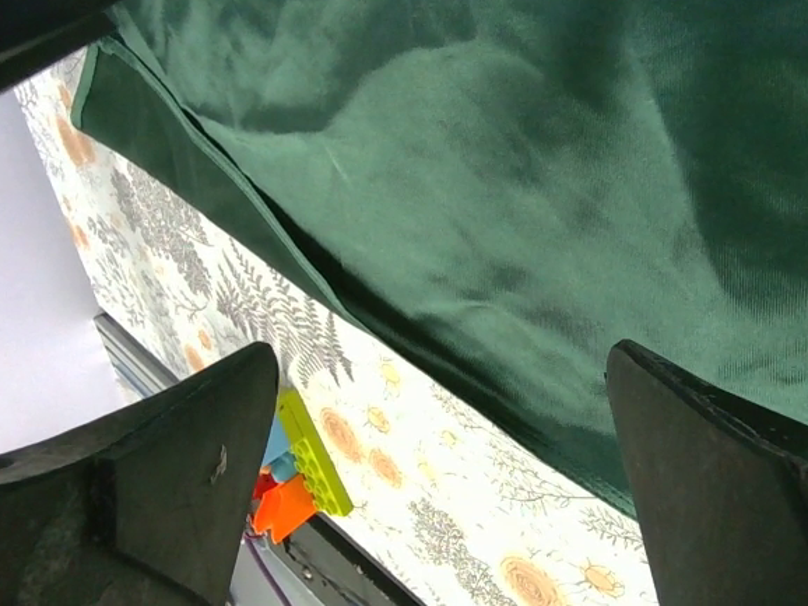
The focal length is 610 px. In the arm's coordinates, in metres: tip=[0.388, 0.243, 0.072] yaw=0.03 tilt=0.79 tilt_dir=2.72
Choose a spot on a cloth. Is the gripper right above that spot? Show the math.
Cloth: at (559, 144)
Spot straight below the gripper: (583, 253)
Gap right in the image ≈ -0.012 m
Gap up in the image ≈ 0.032 m
Image right, in the arm's axes = (cos(yaw), sin(yaw)) = (cos(0.03), sin(0.03)) = (1.000, 0.030)
Image up, in the arm's axes = (-sin(yaw), cos(yaw)) = (-0.030, 1.000)
Move = gap right · image right + gap up · image up = -0.012 · (1.000, 0.030) + 0.032 · (-0.030, 1.000) = (-0.013, 0.032) m
Target = tip + move = (0.388, 0.243) + (-0.013, 0.032) = (0.375, 0.275) m
Length of the move = √((-0.013)² + 0.032²) = 0.035 m
Lined up (within 0.02 m)? 0.035 ≥ 0.02, so no
